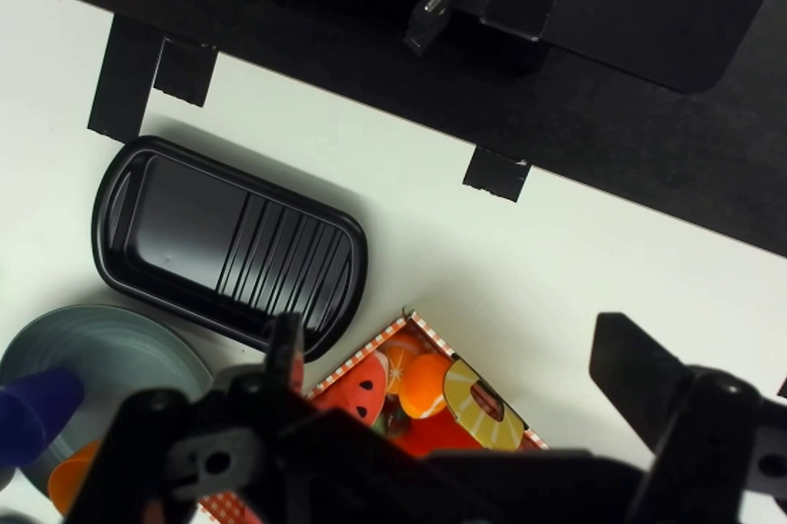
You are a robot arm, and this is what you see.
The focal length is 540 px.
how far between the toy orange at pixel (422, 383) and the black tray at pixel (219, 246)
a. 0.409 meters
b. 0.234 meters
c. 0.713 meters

b.

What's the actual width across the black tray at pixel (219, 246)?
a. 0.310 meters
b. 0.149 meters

b.

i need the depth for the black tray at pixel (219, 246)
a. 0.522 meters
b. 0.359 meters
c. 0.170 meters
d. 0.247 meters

a.

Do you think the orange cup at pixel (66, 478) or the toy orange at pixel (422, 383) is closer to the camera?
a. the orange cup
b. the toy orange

b.

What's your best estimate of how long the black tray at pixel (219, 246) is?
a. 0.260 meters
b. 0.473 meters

a.

